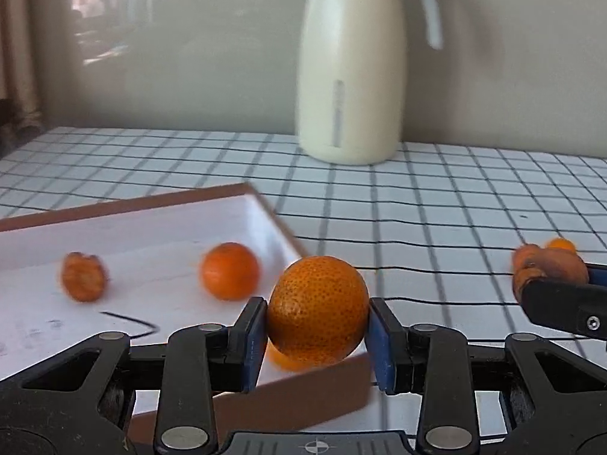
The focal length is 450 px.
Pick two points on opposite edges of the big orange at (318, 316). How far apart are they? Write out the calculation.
Actual span ≈ 3.6 cm
Opposite edges: (318, 256), (318, 367)
Span in the image = 367 − 256 = 111 px
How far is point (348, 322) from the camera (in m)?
0.133
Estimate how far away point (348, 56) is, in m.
0.496
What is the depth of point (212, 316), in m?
0.295
